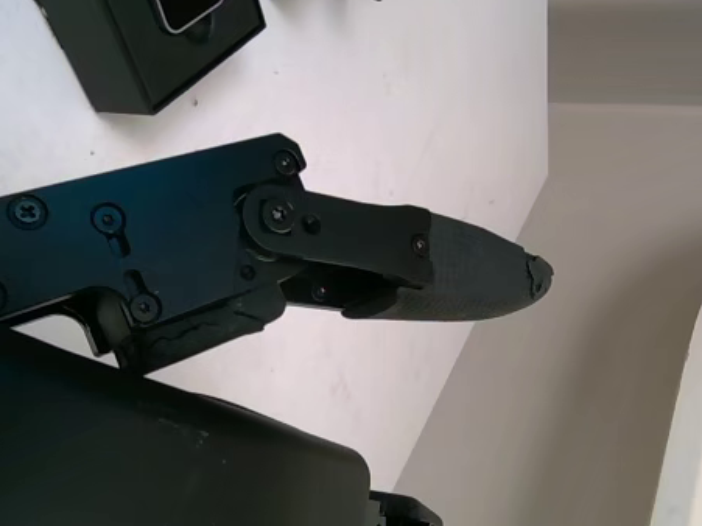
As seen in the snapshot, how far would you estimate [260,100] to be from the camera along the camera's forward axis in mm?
371

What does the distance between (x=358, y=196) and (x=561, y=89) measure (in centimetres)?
157.1

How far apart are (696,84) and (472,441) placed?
50.59 inches

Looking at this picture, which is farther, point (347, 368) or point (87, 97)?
point (347, 368)

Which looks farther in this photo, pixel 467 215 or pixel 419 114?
pixel 467 215

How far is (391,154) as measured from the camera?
53.8cm

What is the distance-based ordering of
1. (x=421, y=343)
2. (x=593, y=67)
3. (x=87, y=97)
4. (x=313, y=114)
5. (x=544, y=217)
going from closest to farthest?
(x=87, y=97) < (x=313, y=114) < (x=421, y=343) < (x=544, y=217) < (x=593, y=67)

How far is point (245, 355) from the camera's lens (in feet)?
1.327

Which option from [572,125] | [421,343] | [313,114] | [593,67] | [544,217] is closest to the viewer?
[313,114]

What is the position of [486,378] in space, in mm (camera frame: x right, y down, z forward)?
(240, 208, 1094)

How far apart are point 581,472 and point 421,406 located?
35.8cm

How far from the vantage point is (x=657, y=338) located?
110.2cm

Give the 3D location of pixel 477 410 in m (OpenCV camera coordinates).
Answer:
(0.215, 0.252, 1.046)

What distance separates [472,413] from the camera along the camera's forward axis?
3.419ft

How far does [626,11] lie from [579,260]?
1.259 metres

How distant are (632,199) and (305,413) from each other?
117.3cm

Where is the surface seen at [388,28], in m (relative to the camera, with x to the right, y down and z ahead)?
(0.029, -0.184, 0.494)

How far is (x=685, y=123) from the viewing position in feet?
5.198

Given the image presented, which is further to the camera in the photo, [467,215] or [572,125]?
[572,125]

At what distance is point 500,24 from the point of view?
0.717 meters

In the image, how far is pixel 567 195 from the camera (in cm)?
147.8

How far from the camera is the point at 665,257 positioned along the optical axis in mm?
1259

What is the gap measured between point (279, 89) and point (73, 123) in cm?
15.1
